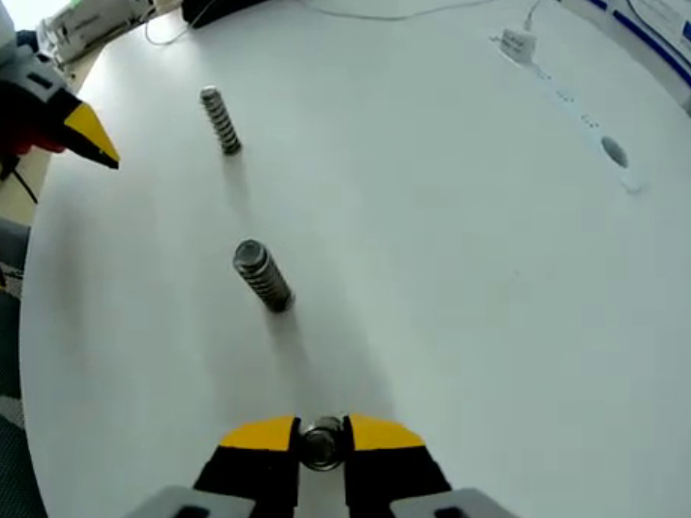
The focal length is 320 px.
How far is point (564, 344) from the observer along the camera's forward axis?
5.95 inches

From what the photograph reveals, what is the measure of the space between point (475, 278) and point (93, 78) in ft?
2.00

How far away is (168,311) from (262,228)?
0.251 feet

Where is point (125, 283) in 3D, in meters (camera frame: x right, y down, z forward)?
(-0.146, 0.015, 0.174)

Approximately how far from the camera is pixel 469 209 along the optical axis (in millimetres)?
192

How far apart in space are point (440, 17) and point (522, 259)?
381 millimetres

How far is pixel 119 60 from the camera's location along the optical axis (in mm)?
353

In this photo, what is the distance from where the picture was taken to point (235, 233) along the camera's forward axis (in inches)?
7.38

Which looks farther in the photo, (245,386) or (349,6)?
(349,6)

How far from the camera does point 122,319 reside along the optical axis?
6.42 inches

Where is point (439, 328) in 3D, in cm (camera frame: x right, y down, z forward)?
(5.0, 3.6, 16.0)

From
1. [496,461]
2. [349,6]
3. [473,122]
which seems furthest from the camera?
[349,6]

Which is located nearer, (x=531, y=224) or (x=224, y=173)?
(x=531, y=224)

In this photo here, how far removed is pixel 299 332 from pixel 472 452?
11.2 centimetres

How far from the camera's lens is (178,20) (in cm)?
40.5

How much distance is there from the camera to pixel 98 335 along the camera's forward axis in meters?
0.16

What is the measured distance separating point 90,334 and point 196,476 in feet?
0.39

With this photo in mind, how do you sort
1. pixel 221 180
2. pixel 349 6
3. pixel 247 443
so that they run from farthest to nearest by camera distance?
pixel 349 6 → pixel 221 180 → pixel 247 443

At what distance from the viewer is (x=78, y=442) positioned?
0.407 feet

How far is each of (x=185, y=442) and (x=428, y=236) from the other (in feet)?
0.59

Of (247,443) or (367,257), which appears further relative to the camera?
(367,257)

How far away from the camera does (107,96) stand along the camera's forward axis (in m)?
0.29

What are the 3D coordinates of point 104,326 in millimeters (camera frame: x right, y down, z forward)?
(-158, 44, 161)
